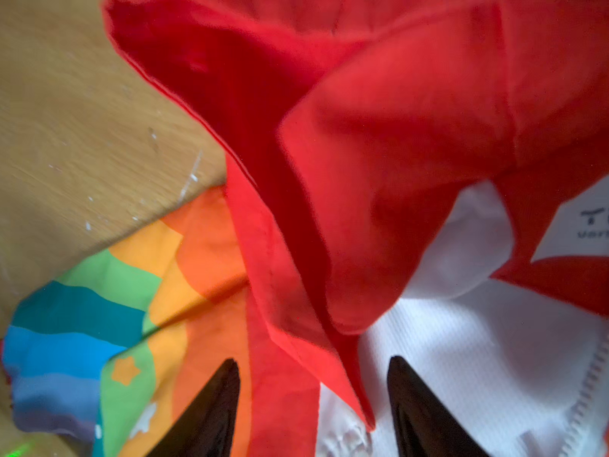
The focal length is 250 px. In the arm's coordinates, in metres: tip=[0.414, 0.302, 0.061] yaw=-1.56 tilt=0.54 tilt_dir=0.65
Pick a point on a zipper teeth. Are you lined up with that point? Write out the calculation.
Zipper teeth: at (580, 417)
Spot straight below the gripper: (318, 351)
Gap right in the picture ≈ 0.095 m
Gap up in the picture ≈ -0.016 m
Picture right, in the arm's axes = (cos(yaw), sin(yaw)) = (cos(-1.56), sin(-1.56)) = (0.011, -1.000)
Picture up, in the arm's axes = (-sin(yaw), cos(yaw)) = (1.000, 0.011)
Move = gap right · picture right + gap up · picture up = 0.095 · (0.011, -1.000) + (-0.016) · (1.000, 0.011) = (-0.015, -0.095) m
New position = tip + move = (0.414, 0.302) + (-0.015, -0.095) = (0.399, 0.207) m
Length of the move = √((-0.015)² + (-0.095)²) = 0.096 m
Lined up (within 0.02 m)? 0.096 ≥ 0.02, so no
